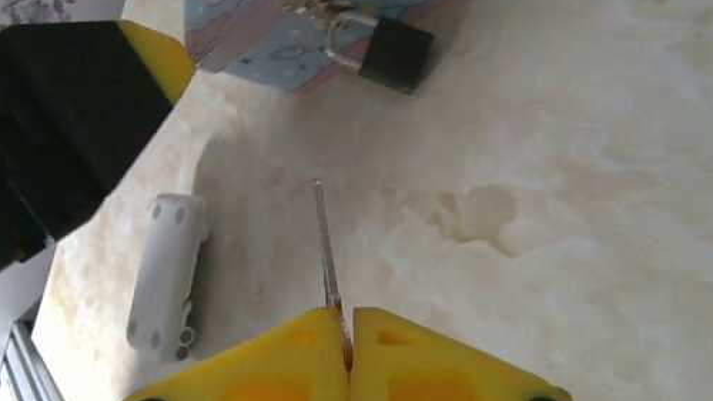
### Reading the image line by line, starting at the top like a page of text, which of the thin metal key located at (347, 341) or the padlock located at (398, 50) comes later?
The thin metal key

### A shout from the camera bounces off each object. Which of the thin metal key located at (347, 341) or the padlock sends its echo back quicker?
The thin metal key

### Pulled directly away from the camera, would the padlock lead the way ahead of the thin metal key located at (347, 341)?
Yes

